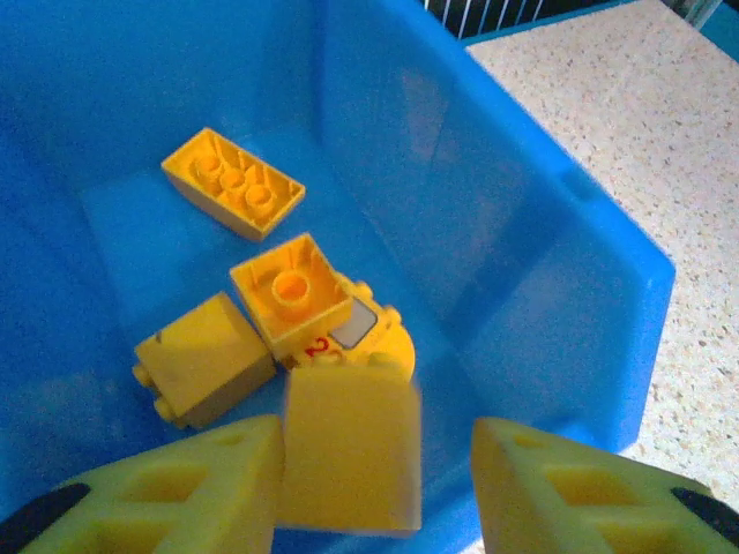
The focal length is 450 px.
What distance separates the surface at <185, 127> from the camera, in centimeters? About 23.1 centimeters from the camera.
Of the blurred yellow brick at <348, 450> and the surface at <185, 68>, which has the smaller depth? The blurred yellow brick at <348, 450> is nearer the lens.
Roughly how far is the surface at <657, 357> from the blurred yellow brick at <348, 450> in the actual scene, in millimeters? Estimated: 188 millimeters.
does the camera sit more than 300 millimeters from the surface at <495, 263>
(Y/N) N
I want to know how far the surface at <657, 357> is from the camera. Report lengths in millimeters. That's 218 millimeters.
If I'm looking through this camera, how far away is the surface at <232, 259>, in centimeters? 21.9 centimeters, roughly.
